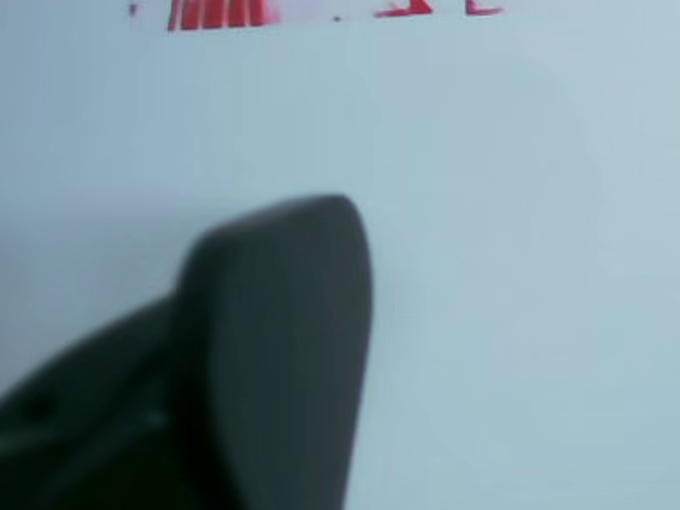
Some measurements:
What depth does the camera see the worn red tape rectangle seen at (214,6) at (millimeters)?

230 mm.

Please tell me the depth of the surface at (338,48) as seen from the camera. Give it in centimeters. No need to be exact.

22 cm.

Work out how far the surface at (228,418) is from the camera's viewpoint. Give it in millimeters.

84 mm.

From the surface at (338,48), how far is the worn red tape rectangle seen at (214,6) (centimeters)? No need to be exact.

3 cm.

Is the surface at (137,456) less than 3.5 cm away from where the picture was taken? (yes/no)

No.

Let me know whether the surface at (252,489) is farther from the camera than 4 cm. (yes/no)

Yes.

